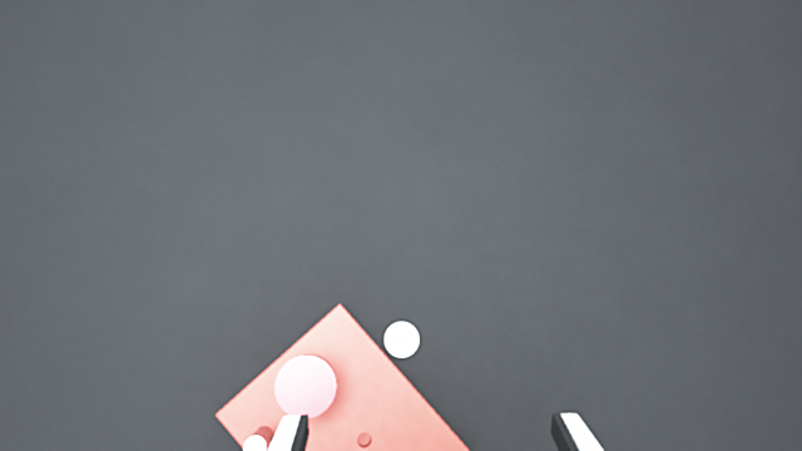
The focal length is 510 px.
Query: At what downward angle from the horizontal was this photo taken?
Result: 75°
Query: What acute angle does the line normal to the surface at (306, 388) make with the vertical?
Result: 0°
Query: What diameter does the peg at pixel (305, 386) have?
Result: 3.3 cm
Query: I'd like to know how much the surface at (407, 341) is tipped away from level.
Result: 0°
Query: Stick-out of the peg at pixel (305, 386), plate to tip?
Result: 3.5 cm
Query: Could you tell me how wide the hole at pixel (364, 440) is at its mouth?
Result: 0.9 cm
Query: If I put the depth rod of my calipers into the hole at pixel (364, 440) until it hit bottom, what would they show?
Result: 0.8 cm
